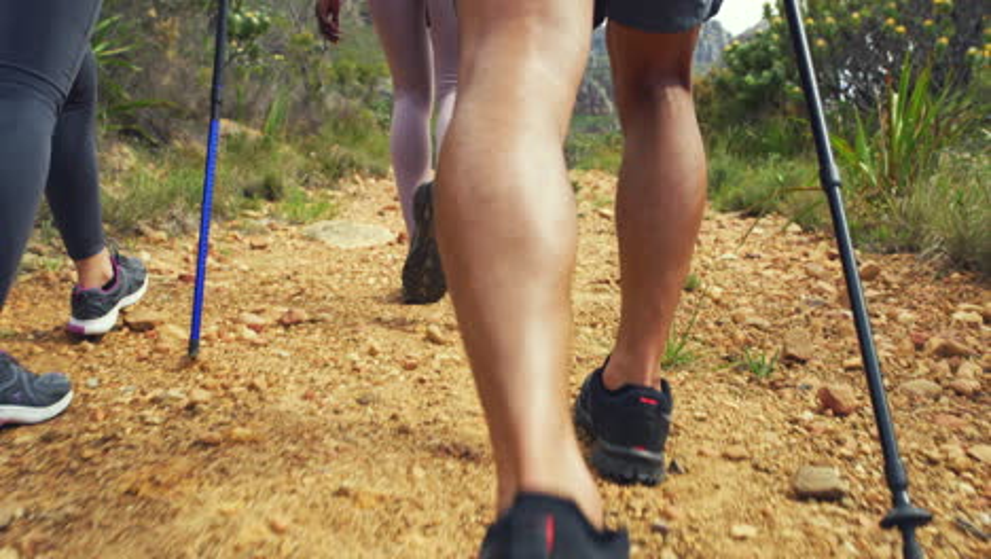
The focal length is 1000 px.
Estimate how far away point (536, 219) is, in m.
0.726
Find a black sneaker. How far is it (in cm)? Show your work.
Location: (625, 428)
Edges: (596, 369), (655, 483)
Apparent span = √((655 - 596)² + (483 - 369)²) = 128 px
True span ≈ 13.4 cm
Depth = focal length × true span / apparent span = 1000 × 13.4 / 128 = 104.7 cm
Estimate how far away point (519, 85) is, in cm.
75.3
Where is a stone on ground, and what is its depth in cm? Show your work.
Location: (350, 233)
Edges: (303, 229), (394, 238)
Apparent span = √((394 - 303)² + (238 - 229)²) = 91 px
True span ≈ 23.4 cm
Depth = focal length × true span / apparent span = 1000 × 23.4 / 91 = 257.1 cm
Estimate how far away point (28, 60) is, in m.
0.991
